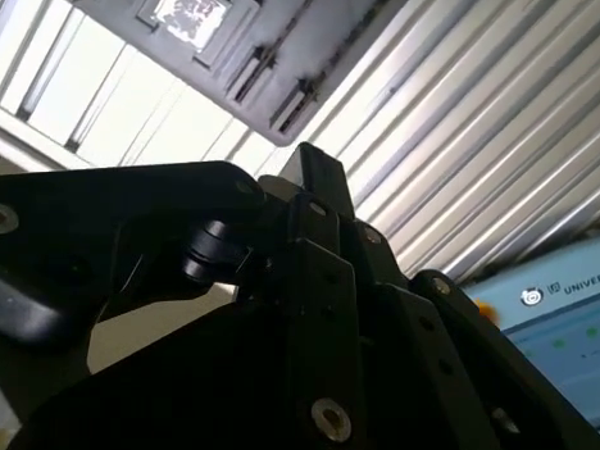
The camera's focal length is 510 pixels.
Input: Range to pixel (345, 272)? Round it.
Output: 10 centimeters
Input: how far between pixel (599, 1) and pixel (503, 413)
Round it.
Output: 33 centimeters
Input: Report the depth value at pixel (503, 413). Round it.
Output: 9 centimeters
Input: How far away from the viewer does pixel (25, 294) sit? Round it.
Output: 7 centimeters
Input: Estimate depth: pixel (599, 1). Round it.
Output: 32 centimeters
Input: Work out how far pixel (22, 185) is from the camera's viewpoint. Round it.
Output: 8 centimeters
